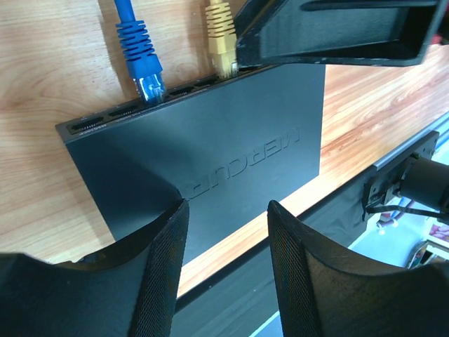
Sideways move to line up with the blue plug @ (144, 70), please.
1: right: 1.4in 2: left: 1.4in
2
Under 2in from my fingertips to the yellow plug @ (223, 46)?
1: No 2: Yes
1
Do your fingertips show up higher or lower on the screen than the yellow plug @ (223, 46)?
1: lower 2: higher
1
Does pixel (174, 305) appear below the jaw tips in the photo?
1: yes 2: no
1
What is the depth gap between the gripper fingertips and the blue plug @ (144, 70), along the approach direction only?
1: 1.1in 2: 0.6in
1
